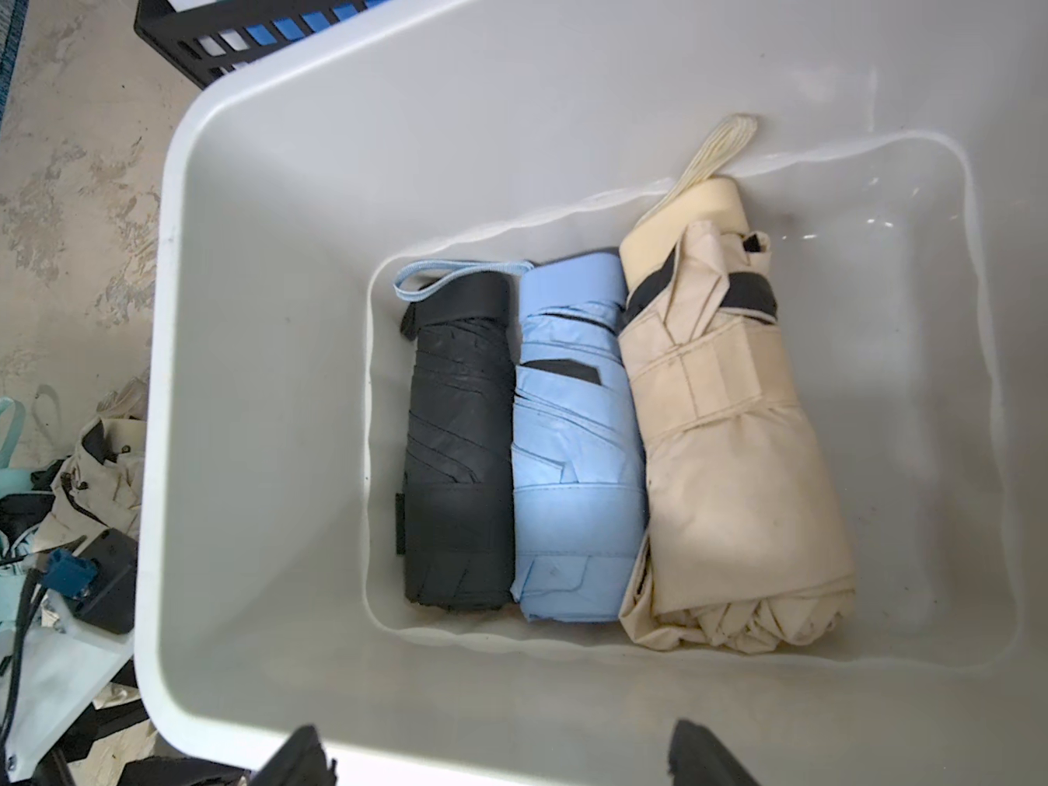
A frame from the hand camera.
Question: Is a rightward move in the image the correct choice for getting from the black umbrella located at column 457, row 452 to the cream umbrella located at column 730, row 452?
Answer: yes

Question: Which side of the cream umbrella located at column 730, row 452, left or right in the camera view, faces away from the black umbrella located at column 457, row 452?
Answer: right

